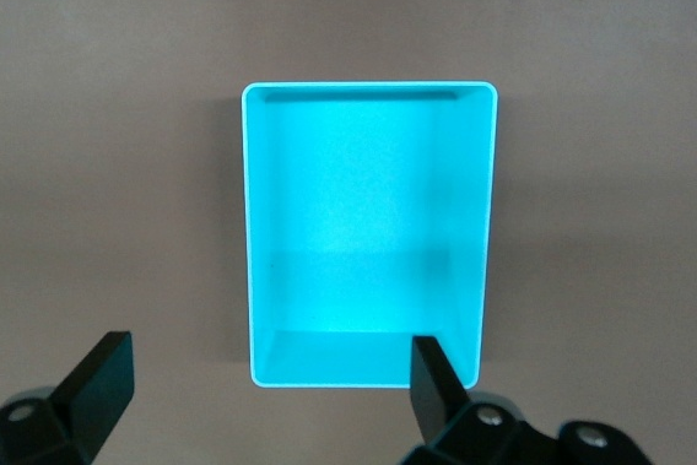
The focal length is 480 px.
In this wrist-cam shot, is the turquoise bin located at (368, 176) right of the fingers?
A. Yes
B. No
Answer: A
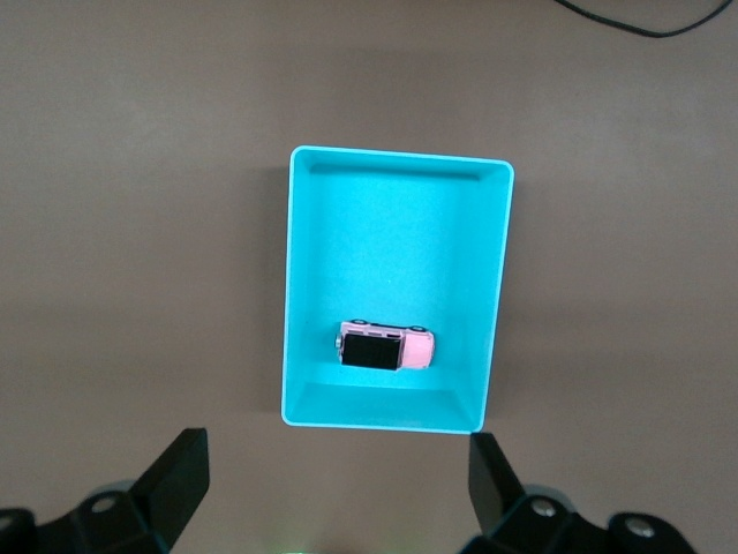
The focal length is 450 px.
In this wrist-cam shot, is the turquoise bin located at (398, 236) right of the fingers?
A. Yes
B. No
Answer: A
